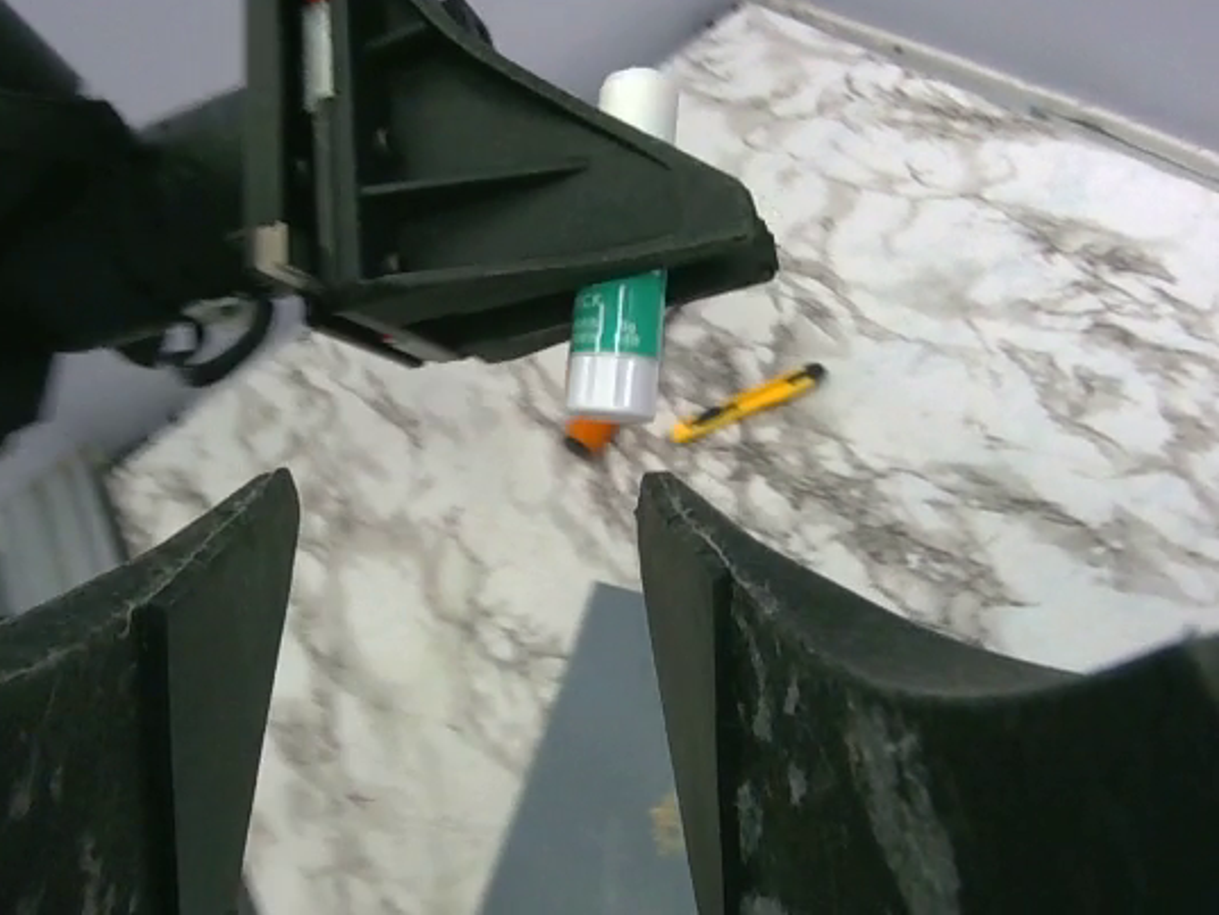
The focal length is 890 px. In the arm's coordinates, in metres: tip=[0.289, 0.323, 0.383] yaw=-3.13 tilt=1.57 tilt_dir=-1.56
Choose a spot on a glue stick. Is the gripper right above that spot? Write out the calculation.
Glue stick: at (616, 346)
Spot straight below the gripper: (753, 891)
Gap right in the picture: about 0.025 m (as if seen from straight overhead; perspective puts the point's pixel left of the landing spot)
Gap up in the picture: about 0.041 m
Picture right, in the arm's axes = (cos(yaw), sin(yaw)) = (cos(-3.13), sin(-3.13)) = (-1.000, -0.012)
Picture up, in the arm's axes = (-sin(yaw), cos(yaw)) = (0.012, -1.000)
Move = gap right * picture right + gap up * picture up = 0.025 * (-1.000, -0.012) + 0.041 * (0.012, -1.000) = (-0.025, -0.041) m
Goal = tip + move = (0.289, 0.323) + (-0.025, -0.041) = (0.264, 0.282) m
Length of the move = sqrt((-0.025)^2 + (-0.041)^2) = 0.048 m
Lined up (within 0.02 m)? 0.048 >= 0.02, so no
